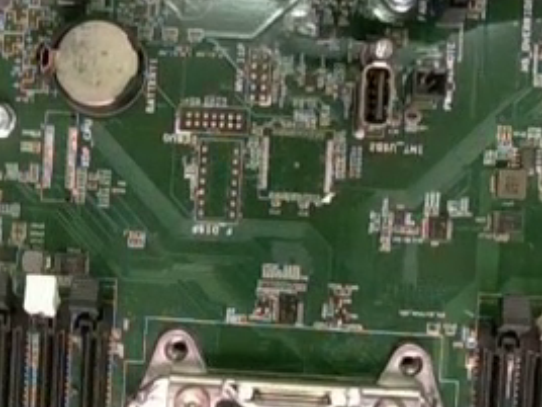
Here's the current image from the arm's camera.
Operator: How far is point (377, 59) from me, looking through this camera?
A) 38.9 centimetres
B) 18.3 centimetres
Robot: B) 18.3 centimetres
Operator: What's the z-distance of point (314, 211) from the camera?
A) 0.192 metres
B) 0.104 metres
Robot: A) 0.192 metres
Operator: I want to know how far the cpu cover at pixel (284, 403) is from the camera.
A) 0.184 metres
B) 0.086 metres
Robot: A) 0.184 metres
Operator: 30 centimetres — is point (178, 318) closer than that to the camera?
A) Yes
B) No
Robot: A) Yes
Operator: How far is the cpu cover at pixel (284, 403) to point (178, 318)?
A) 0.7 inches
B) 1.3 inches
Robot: B) 1.3 inches
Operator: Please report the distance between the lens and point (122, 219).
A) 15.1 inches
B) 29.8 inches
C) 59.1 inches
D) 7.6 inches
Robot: D) 7.6 inches
